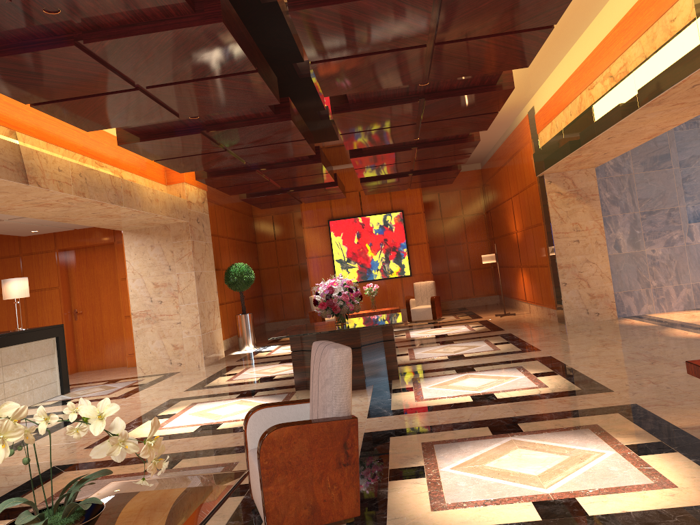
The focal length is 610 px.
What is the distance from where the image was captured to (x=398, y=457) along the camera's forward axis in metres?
4.42

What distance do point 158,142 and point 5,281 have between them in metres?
4.05

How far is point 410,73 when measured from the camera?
6.05 meters

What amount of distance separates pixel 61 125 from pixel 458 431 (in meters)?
6.34

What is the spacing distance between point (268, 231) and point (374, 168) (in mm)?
7639

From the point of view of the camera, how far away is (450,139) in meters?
9.97

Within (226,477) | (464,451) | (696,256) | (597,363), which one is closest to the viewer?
(226,477)

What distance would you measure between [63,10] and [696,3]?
4.96 meters

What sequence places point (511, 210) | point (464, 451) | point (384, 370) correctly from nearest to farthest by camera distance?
point (464, 451) < point (384, 370) < point (511, 210)

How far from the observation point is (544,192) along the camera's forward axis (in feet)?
36.4

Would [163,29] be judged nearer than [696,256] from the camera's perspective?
Yes

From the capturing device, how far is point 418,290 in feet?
49.9

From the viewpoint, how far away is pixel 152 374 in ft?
36.4

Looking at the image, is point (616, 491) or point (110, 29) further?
point (110, 29)

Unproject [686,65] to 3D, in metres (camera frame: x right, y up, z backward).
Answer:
(2.98, 1.53, -5.36)

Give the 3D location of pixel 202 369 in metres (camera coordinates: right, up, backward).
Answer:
(-2.68, -2.38, -10.98)

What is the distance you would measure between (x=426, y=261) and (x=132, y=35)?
1207 cm

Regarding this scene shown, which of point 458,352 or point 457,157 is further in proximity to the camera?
point 457,157

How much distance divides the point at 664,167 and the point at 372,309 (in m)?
6.28

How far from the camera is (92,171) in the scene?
7.92m

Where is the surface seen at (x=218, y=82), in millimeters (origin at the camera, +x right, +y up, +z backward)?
(-1218, 1442, -5605)

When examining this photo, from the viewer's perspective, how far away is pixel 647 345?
25.3 feet

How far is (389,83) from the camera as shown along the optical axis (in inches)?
248
